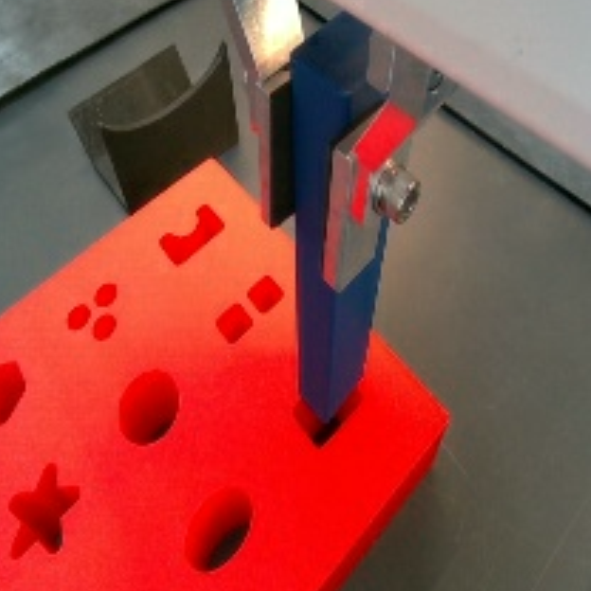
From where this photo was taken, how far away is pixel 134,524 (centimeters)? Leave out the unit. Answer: 21.9
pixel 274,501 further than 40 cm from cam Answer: no
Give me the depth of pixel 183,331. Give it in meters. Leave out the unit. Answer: 0.274
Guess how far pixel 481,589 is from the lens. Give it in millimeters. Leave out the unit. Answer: 242
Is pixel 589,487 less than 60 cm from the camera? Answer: yes
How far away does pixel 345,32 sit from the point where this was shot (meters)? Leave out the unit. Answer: 0.121
